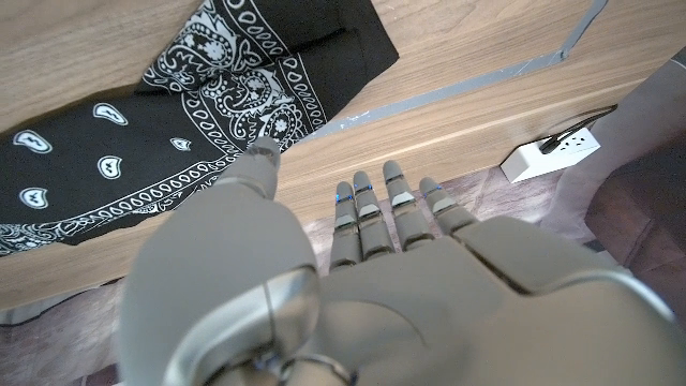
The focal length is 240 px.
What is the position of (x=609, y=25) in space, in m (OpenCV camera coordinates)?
(0.305, -0.180, 0.268)

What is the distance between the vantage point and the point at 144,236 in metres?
0.413

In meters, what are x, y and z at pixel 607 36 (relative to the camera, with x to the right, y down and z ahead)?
(0.320, -0.177, 0.283)

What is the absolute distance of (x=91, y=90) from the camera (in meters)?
0.193

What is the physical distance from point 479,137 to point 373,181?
0.192 metres

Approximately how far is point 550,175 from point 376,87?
1.613 feet

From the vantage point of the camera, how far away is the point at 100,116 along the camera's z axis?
0.676 ft

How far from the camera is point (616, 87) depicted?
0.380 meters

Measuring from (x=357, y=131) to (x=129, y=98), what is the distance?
9.17 inches

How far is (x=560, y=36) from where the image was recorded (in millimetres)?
266

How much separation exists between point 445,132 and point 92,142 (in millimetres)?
423

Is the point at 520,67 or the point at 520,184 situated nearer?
the point at 520,67

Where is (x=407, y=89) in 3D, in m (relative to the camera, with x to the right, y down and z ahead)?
(0.081, -0.116, 0.275)

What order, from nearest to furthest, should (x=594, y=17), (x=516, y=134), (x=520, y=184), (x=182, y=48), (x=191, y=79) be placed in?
(x=182, y=48)
(x=191, y=79)
(x=594, y=17)
(x=516, y=134)
(x=520, y=184)

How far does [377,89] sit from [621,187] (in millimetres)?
583

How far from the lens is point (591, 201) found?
482mm

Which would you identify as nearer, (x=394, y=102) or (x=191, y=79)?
(x=191, y=79)

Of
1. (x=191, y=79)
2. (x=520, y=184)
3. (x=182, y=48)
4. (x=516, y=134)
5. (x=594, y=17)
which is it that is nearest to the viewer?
(x=182, y=48)

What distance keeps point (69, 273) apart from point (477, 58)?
0.759 m

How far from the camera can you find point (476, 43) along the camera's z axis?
0.245 m

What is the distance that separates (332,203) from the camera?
0.484m

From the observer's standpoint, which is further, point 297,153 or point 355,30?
point 297,153

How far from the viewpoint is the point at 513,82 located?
309mm
